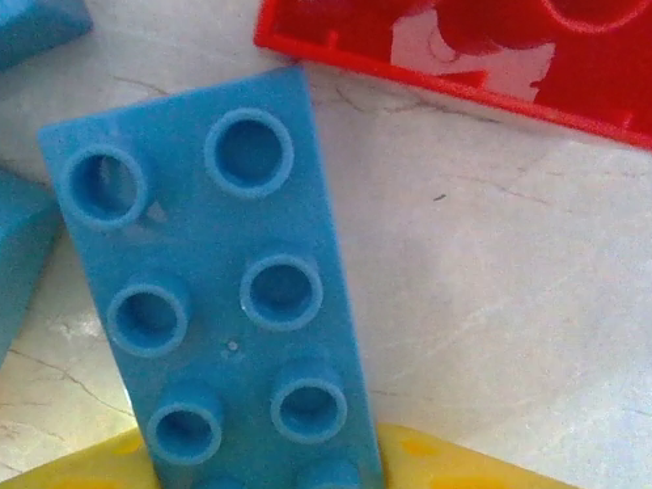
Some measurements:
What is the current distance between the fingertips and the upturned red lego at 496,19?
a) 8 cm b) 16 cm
a
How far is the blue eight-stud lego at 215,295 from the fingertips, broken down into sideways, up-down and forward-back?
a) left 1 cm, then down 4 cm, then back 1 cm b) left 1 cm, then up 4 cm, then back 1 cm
b
